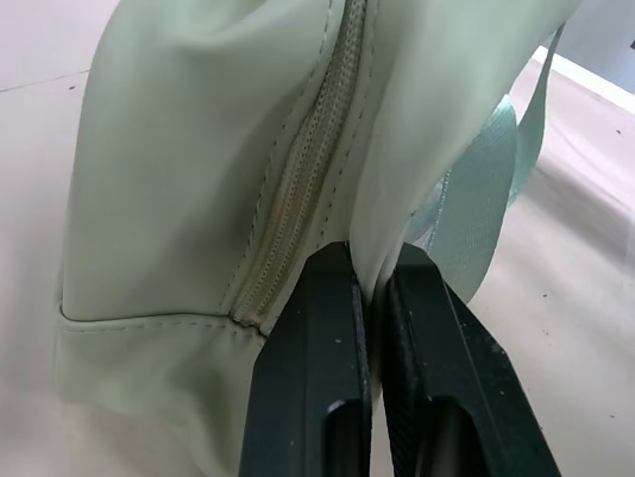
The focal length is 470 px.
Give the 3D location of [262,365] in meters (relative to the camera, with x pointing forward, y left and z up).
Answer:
(0.063, 0.007, -0.017)

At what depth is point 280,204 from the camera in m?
0.102

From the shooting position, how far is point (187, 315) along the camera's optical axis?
0.371 ft

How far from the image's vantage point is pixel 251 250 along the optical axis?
10.8cm

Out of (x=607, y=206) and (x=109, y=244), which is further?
(x=607, y=206)

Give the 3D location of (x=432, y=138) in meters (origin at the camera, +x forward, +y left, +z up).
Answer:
(0.073, -0.018, 0.016)

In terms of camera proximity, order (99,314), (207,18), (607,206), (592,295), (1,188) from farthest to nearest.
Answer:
(607,206) > (592,295) > (1,188) > (99,314) > (207,18)

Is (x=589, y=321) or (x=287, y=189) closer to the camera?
(x=287, y=189)

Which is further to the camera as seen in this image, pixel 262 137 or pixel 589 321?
pixel 589 321

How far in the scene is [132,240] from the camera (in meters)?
0.101

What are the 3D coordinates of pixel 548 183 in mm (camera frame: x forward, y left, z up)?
(371, -187, 44)

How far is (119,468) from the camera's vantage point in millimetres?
149

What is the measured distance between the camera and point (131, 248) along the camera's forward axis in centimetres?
10.2

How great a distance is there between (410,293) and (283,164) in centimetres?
4.3

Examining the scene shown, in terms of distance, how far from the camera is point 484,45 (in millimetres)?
77

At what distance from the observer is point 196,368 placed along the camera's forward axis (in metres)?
0.123

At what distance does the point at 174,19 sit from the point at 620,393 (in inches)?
10.28

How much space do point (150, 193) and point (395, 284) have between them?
56mm

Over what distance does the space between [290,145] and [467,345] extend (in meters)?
0.054

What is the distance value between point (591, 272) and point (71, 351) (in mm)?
300

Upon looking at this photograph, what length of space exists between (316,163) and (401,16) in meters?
0.032

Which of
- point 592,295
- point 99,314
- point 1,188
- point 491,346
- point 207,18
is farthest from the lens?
point 592,295

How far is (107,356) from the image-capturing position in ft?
0.405
